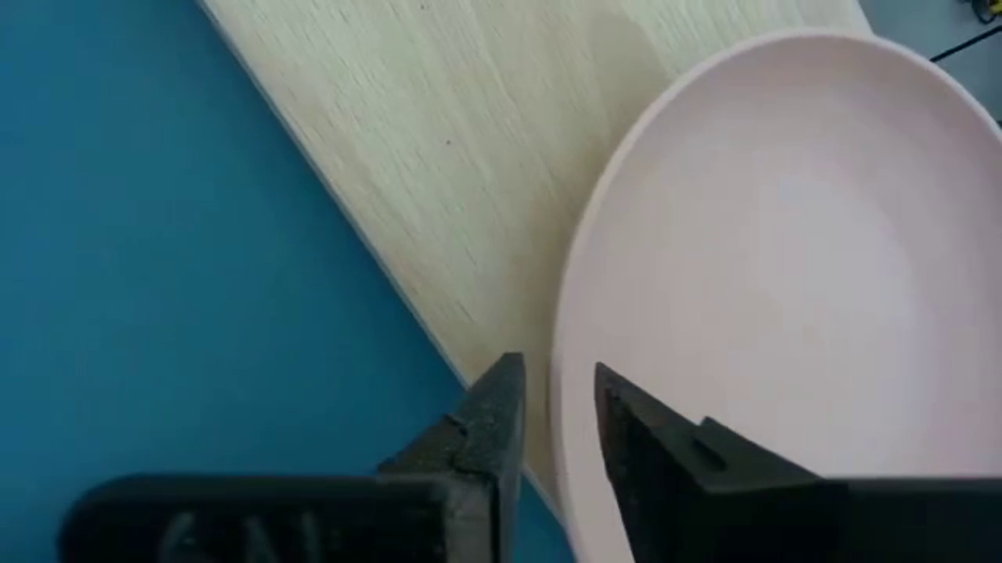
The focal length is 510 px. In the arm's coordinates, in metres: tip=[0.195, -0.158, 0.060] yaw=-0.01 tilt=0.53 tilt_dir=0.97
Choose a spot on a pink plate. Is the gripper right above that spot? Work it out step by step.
Pink plate: at (780, 290)
Going straight down, the gripper lands at: (466, 349)
Error right in the picture: about 0.095 m
Error up in the picture: about 0.022 m
Picture right, in the arm's axes = (cos(yaw), sin(yaw)) = (cos(-0.01), sin(-0.01)) = (1.000, -0.010)
Picture up, in the arm's axes = (-sin(yaw), cos(yaw)) = (0.010, 1.000)
Move = error right * picture right + error up * picture up = 0.095 * (1.000, -0.010) + 0.022 * (0.010, 1.000) = (0.095, 0.021) m
Goal = tip + move = (0.195, -0.158) + (0.095, 0.021) = (0.290, -0.137) m
Length of the move = sqrt(0.095^2 + 0.021^2) = 0.097 m
Lined up (within 0.02 m)? 0.097 >= 0.02, so no
